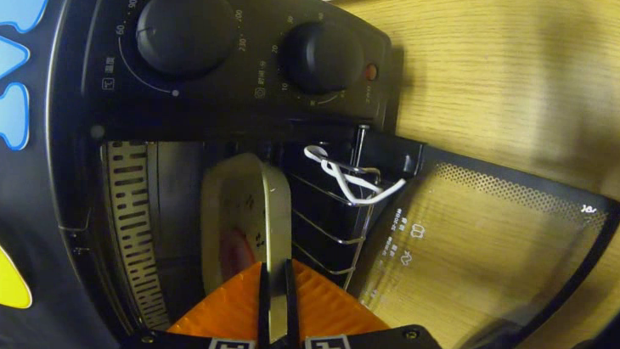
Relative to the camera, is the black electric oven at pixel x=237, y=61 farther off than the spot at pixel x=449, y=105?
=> no
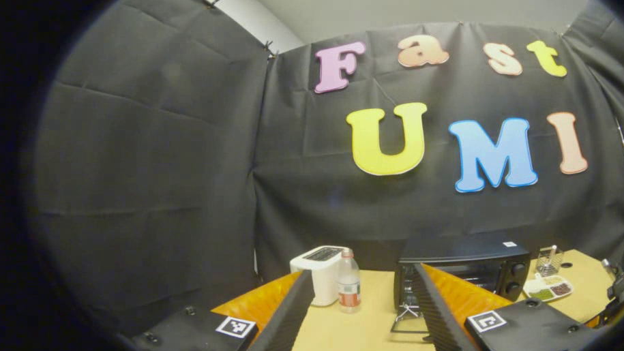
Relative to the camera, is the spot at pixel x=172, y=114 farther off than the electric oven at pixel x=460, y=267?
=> yes
